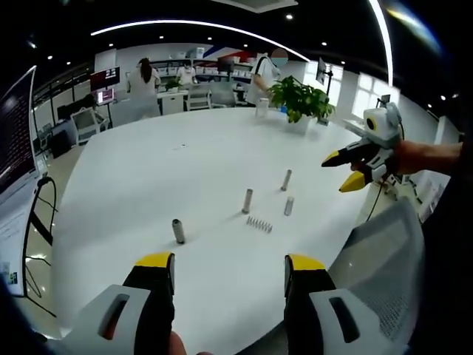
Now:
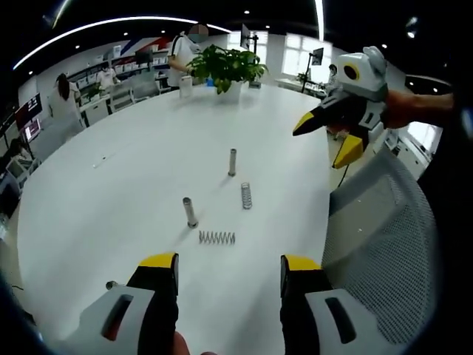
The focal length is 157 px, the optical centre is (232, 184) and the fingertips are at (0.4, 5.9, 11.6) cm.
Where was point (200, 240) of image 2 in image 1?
[247, 222]
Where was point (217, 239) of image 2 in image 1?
[259, 226]
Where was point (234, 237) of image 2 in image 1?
[271, 228]
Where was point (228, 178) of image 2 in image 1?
[279, 190]
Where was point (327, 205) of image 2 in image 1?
[346, 233]
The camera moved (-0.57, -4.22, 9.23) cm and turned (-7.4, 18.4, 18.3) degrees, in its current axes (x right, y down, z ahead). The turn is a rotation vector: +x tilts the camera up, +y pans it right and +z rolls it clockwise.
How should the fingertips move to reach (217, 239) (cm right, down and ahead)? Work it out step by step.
Match in image 1: (259, 226)
Lens distortion: small
Corrected for the turn = (259, 226) rotated by (7.4, -18.4, -18.3) degrees = (217, 202)
Disparity in y = 202 - 239 = -37 px
Pixels from centre = 202 - 184 = 18 px
Depth = (focal length * move down - pixels from centre * move ahead) / disparity = (157 * (-4.22) - 18 * 9.23) / (-37) = (-662.54 - 166.14) / (-37) = -828.68 / (-37) = 22.4 cm
Right of the camera ≈ -2.3 cm
Down from the camera ≈ 8.3 cm
From the fingertips = (right, down, depth) - fingertips = (-2.3, 8.3, 22.4) - (0.4, 5.9, 11.6) = (-2.7, 2.4, 10.8) cm
Would closing now pinch that exact spot? no
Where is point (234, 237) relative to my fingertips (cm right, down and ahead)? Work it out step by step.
Match in image 1: (271, 228)
Lens distortion: small
Corrected for the turn = (271, 228) rotated by (7.4, -18.4, -18.3) degrees = (228, 200)
Disparity in y = 200 - 237 = -37 px
Pixels from centre = 200 - 184 = 16 px
Depth = (focal length * move down - pixels from centre * move ahead) / disparity = (157 * (-4.22) - 16 * 9.23) / (-37) = (-662.54 - 147.68) / (-37) = -810.22 / (-37) = 21.9 cm
Right of the camera ≈ 0.3 cm
Down from the camera ≈ 7.7 cm
From the fingertips = (right, down, depth) - fingertips = (0.3, 7.7, 21.9) - (0.4, 5.9, 11.6) = (-0.1, 1.8, 10.3) cm
Would closing now pinch that exact spot? no
